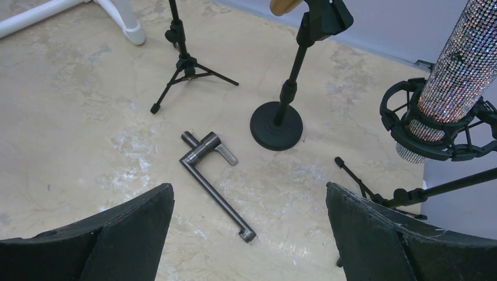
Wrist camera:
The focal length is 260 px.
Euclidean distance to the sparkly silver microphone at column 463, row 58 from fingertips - 17.3 cm
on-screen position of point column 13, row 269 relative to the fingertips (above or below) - below
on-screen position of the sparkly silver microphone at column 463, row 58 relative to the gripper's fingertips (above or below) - above
